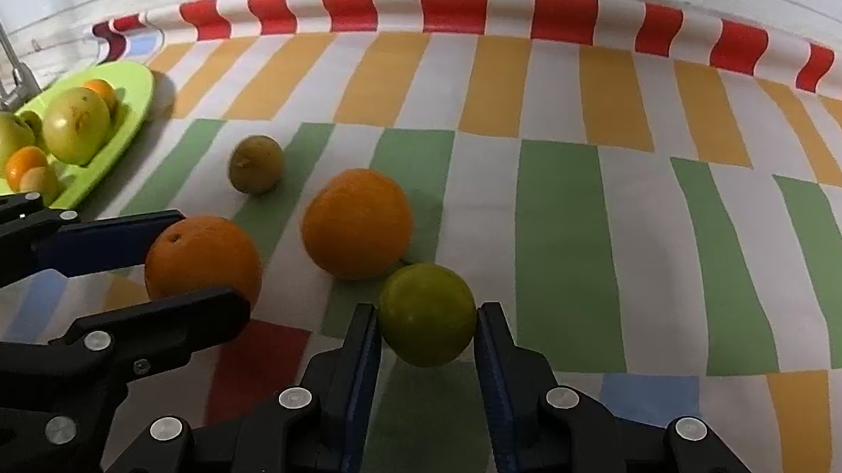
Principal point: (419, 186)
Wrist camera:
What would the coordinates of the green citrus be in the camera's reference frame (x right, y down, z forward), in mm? [0, 29, 108]
